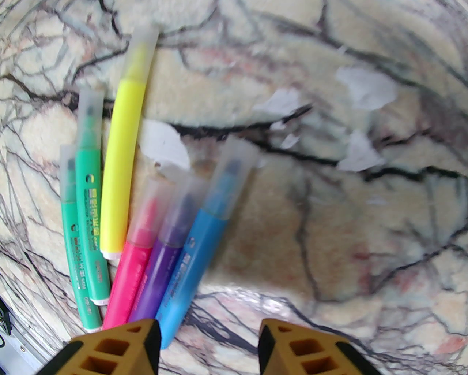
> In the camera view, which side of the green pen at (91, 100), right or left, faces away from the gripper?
left
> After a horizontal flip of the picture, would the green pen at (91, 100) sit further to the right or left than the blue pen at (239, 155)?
right
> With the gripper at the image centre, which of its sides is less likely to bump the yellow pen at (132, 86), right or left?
right
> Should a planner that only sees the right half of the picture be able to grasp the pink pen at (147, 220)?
no
